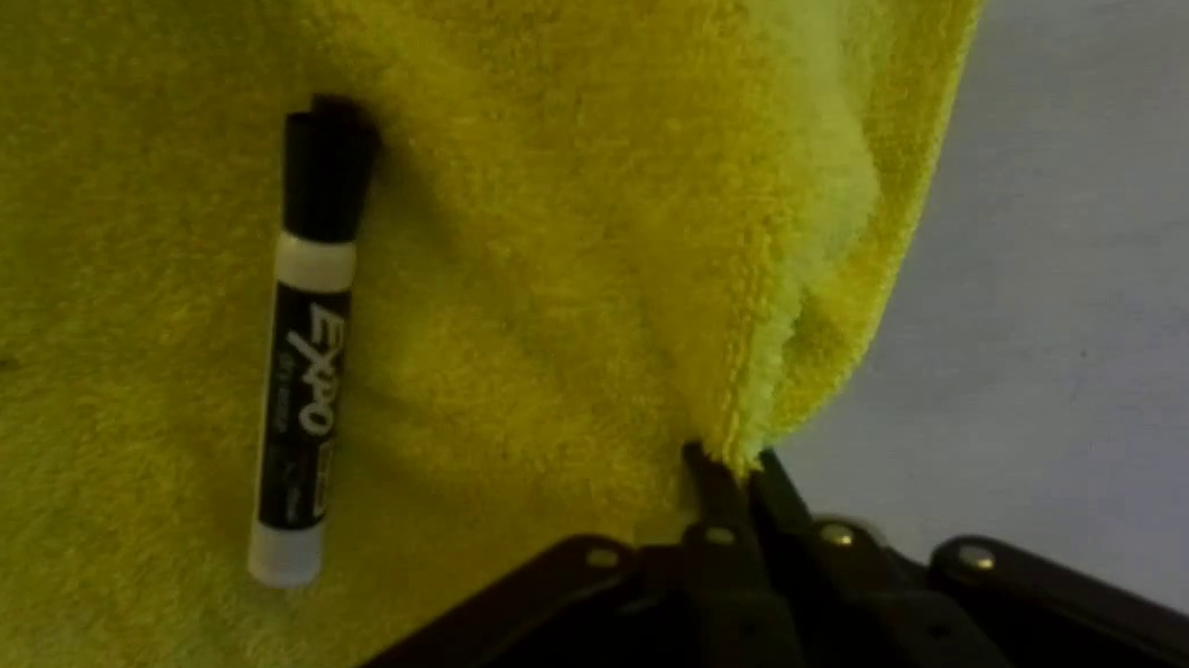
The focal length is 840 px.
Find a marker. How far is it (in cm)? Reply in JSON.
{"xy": [331, 144], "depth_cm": 15.9}
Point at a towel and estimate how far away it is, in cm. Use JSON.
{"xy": [662, 126], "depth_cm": 15.7}
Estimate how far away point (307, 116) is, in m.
0.163
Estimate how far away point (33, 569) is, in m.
0.202
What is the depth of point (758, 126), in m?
0.152
